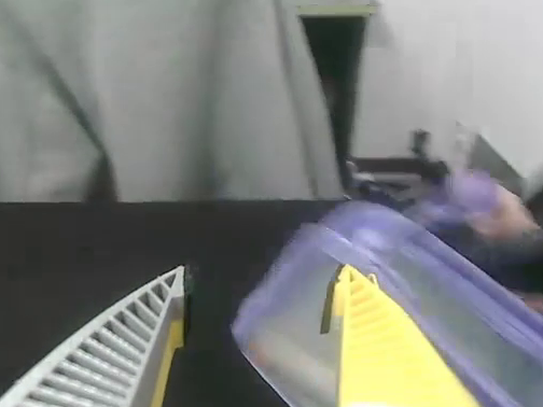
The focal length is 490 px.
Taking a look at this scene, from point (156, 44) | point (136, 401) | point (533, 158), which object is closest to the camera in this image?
point (136, 401)

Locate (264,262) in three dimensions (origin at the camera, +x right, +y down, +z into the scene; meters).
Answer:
(-0.008, 0.063, 0.527)

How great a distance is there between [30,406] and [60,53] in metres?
0.594

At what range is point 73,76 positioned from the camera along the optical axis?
598mm

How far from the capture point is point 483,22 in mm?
1321

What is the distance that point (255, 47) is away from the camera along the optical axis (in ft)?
1.942

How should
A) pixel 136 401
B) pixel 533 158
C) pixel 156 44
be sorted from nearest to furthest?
1. pixel 136 401
2. pixel 156 44
3. pixel 533 158

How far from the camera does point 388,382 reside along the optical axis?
0.089 metres

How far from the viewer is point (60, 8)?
0.557 m

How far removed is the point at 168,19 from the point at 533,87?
0.937 meters

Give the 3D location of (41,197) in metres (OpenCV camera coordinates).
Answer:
(-0.312, -0.008, 0.647)

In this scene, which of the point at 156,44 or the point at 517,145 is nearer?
the point at 156,44

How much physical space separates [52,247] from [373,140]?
162.3 cm

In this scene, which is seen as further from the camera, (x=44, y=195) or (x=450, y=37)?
(x=450, y=37)

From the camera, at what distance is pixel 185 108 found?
0.618 meters

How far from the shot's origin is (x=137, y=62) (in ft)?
1.923

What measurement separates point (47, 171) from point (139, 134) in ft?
0.441

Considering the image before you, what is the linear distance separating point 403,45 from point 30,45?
1408 mm

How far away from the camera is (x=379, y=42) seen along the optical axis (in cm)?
184.3

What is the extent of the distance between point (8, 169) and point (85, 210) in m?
0.137

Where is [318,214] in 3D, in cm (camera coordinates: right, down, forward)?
(5.7, 1.4, 60.4)

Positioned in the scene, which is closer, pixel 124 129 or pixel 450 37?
pixel 124 129

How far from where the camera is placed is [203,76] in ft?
1.997
